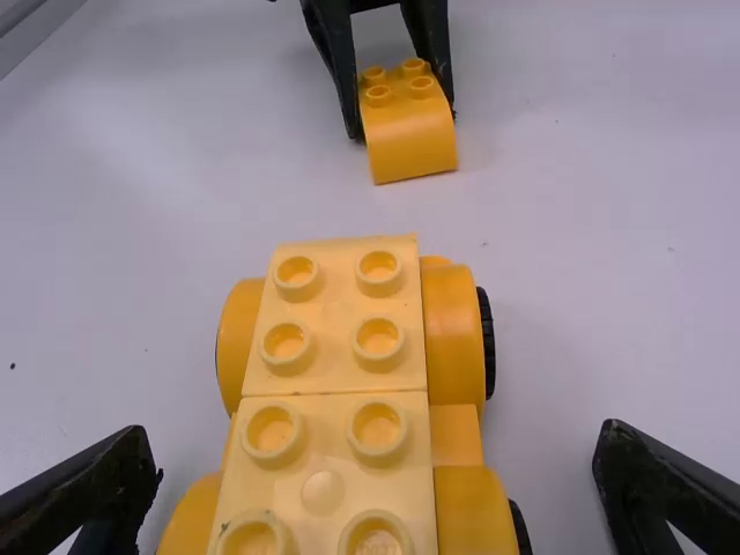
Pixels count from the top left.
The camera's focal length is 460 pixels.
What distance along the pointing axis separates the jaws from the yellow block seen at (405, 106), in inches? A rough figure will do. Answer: ~4in
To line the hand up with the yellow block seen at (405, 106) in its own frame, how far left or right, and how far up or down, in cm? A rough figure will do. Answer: right 1cm, up 6cm
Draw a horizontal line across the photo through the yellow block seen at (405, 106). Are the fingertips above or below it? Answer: below
